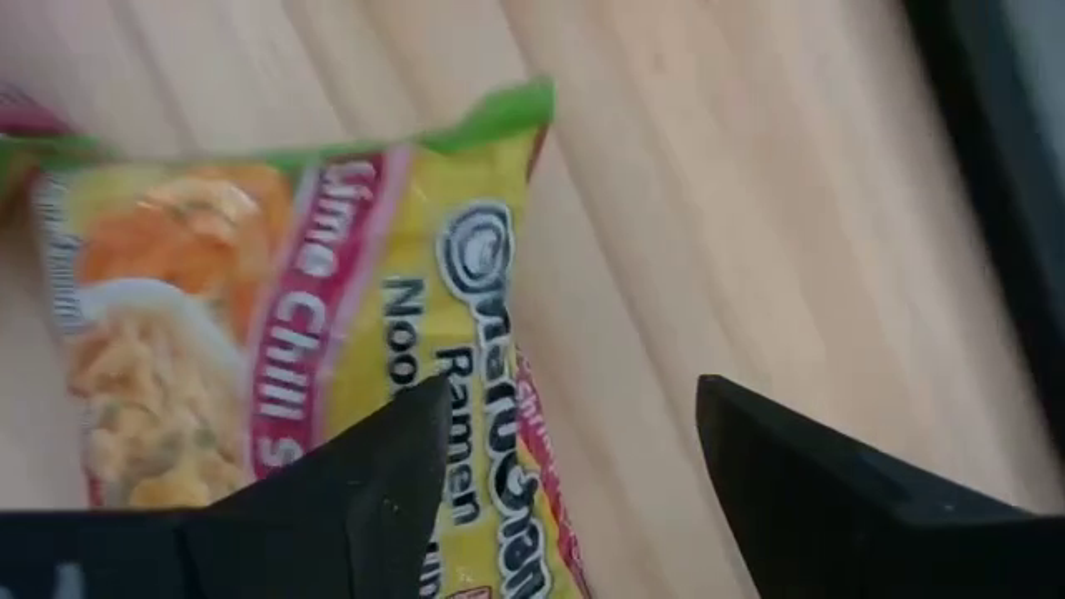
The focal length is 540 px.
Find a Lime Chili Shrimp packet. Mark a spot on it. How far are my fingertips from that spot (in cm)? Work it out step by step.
Where the fingertips would meet: pixel (581, 395), depth ≈ 10.9 cm
Lime Chili Shrimp packet: pixel (283, 282), depth ≈ 11.6 cm
Forward = object depth − fingertip depth = 11.6 − 10.9 = 0.7 cm
Right of the fingertips ≈ -6.3 cm
Down from the fingertips ≈ -2.3 cm
Total distance = √(forward² + right² + down²) = √(0.7² + (-6.3)² + (-2.3)²) = 6.7 cm
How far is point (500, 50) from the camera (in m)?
0.165
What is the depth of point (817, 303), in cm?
19.0
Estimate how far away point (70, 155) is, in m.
0.132
